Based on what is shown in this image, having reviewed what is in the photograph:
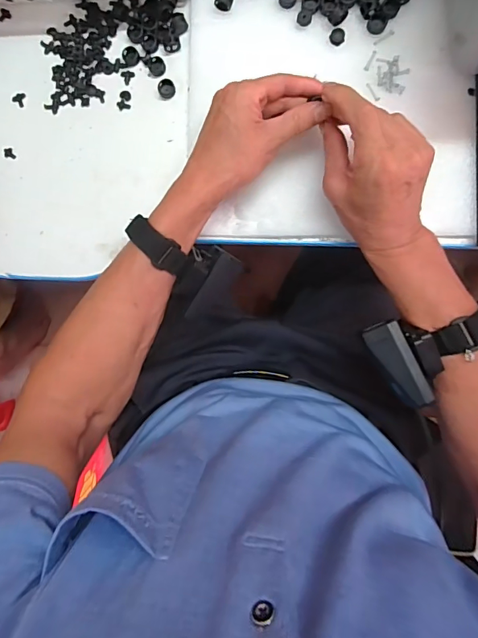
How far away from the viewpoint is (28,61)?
0.41 meters

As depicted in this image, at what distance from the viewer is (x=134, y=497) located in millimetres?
281

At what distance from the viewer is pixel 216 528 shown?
0.28 meters

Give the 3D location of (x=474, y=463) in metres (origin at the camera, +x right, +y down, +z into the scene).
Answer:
(0.178, 0.103, 0.376)

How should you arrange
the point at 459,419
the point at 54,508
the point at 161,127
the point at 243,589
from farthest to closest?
the point at 161,127 → the point at 459,419 → the point at 54,508 → the point at 243,589

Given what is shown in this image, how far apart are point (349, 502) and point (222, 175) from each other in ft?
0.86

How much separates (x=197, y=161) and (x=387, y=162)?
0.15 m

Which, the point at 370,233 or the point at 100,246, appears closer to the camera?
the point at 370,233

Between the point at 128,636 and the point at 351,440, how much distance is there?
24.8 cm

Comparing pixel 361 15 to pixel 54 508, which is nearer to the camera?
pixel 54 508

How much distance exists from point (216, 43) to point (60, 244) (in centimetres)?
25.9

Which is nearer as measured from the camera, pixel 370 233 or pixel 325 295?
pixel 370 233

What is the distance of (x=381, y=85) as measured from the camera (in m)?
0.39

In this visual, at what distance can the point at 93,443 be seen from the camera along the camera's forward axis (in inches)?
15.31

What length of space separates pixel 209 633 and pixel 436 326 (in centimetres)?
26.8

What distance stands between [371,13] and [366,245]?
8.71 inches

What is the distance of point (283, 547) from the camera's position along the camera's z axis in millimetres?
274

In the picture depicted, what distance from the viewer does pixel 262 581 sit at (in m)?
0.25

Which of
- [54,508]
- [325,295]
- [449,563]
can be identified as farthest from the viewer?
[325,295]

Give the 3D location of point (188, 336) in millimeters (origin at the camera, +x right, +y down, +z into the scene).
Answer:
(-64, 13, 535)

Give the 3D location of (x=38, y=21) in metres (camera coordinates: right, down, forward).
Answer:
(-0.213, -0.318, 0.405)

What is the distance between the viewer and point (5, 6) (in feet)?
1.33

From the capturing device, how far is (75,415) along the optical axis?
1.178ft
